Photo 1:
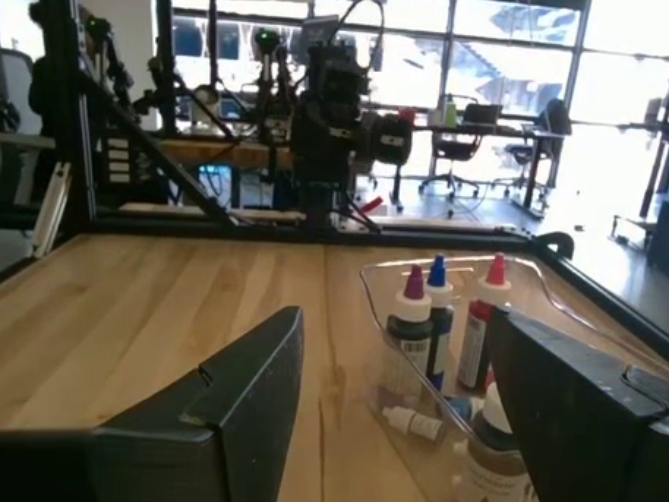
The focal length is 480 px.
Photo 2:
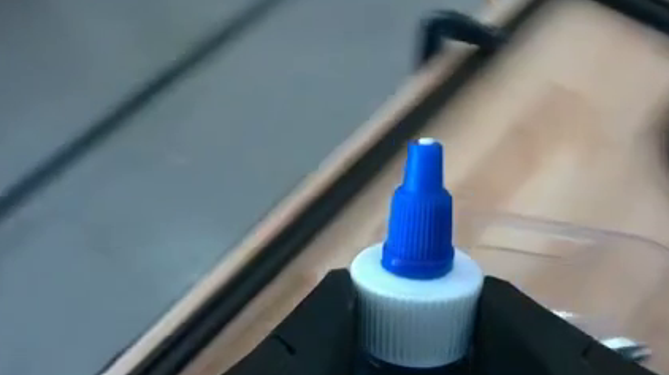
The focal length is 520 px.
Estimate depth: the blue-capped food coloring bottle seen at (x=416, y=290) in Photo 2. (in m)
approximately 0.09 m
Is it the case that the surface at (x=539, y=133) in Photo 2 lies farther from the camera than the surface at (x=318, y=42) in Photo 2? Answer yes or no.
no
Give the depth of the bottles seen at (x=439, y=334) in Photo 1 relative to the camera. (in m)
approximately 0.37 m
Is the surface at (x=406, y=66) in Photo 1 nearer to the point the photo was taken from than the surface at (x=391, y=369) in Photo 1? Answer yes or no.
no
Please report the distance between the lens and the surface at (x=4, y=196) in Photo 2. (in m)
approximately 1.49 m
